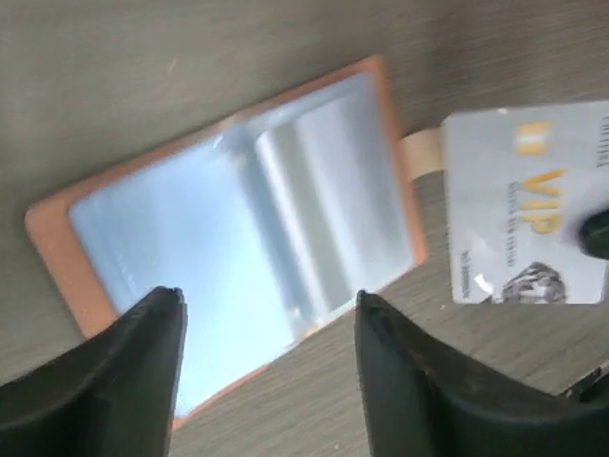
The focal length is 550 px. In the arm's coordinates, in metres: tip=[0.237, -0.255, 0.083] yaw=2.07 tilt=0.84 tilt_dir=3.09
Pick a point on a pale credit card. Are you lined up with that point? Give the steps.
Pale credit card: at (534, 169)
Spot straight below the gripper: (179, 254)
Error right in the picture ≈ 0.093 m
Error up in the picture ≈ 0.033 m
Picture right, in the arm's axes = (cos(yaw), sin(yaw)) = (cos(2.07), sin(2.07)) = (-0.479, 0.878)
Picture up, in the arm's axes = (-sin(yaw), cos(yaw)) = (-0.878, -0.479)
Move = error right * picture right + error up * picture up = 0.093 * (-0.479, 0.878) + 0.033 * (-0.878, -0.479) = (-0.074, 0.066) m
Target = tip + move = (0.237, -0.255) + (-0.074, 0.066) = (0.163, -0.189) m
Length of the move = sqrt((-0.074)^2 + 0.066^2) = 0.099 m
Lined up (within 0.02 m)? 0.099 >= 0.02, so no
